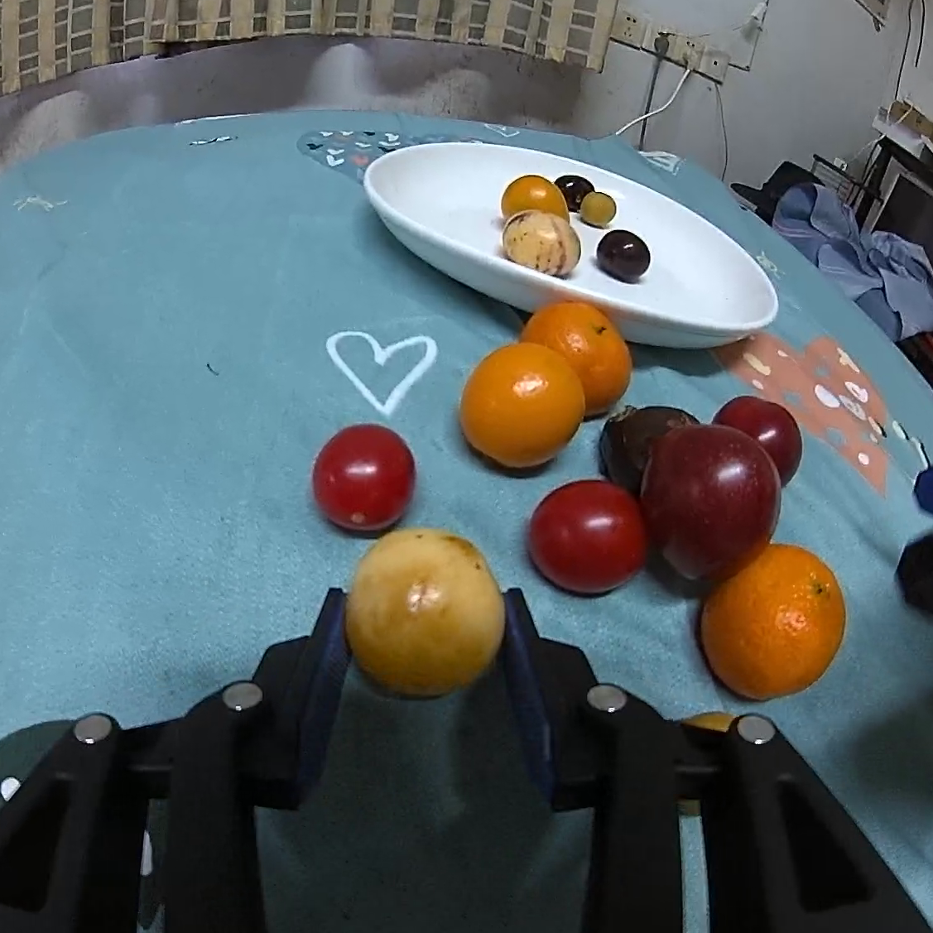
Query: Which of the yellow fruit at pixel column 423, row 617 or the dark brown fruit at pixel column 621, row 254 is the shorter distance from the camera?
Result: The yellow fruit
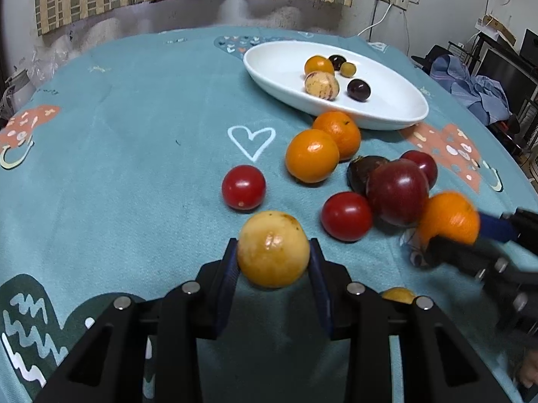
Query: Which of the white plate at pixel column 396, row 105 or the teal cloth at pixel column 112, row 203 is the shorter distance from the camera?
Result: The teal cloth
